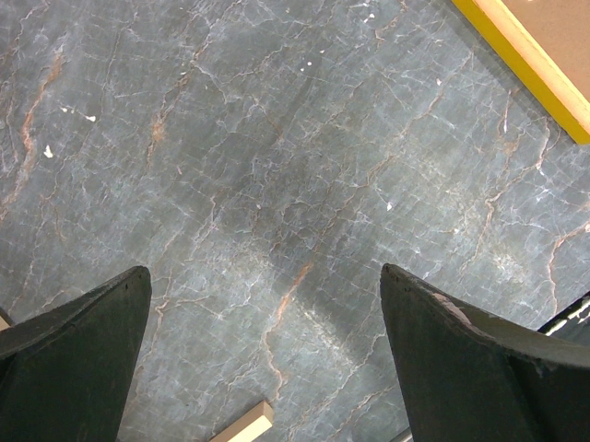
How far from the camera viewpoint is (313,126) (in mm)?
324

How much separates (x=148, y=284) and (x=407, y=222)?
0.24m

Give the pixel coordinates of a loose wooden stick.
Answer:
(244, 426)

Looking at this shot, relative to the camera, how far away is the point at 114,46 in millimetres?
314

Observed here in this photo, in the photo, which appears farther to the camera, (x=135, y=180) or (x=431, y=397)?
(x=135, y=180)

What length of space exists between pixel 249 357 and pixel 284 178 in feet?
0.52

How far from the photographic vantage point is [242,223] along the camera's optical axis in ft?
1.08

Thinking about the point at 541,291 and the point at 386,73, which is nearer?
the point at 386,73

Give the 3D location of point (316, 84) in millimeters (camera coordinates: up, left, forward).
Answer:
(110, -17, 321)

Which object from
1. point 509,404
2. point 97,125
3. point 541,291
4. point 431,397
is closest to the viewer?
point 509,404

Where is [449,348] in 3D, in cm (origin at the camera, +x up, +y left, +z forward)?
(-2.9, -3.5, 9.4)

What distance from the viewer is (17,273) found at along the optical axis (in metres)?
0.33

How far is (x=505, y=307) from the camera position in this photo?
0.34m

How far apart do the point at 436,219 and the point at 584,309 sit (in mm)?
145

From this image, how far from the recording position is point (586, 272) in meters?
0.34

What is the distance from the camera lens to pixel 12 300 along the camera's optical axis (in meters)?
0.33

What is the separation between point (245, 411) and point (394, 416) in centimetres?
12.9

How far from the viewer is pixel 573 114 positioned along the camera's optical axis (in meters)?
0.32
